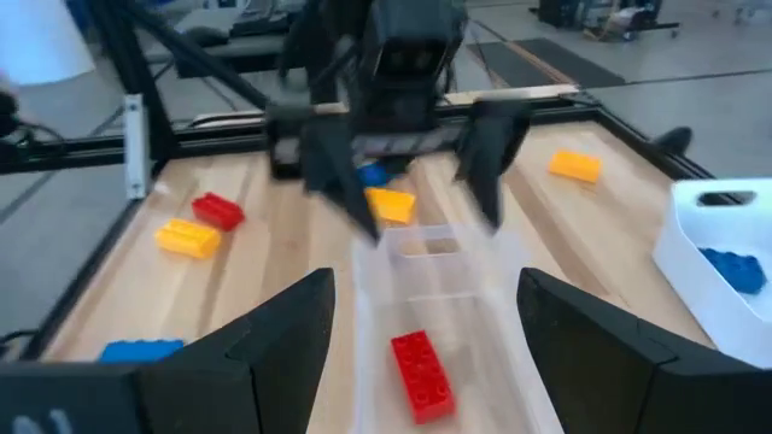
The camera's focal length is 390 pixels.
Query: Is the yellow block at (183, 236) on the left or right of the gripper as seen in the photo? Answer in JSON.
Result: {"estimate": "left"}
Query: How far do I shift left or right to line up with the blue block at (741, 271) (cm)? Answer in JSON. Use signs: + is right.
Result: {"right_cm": 31.3}
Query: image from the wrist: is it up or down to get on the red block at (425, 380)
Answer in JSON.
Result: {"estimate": "down"}
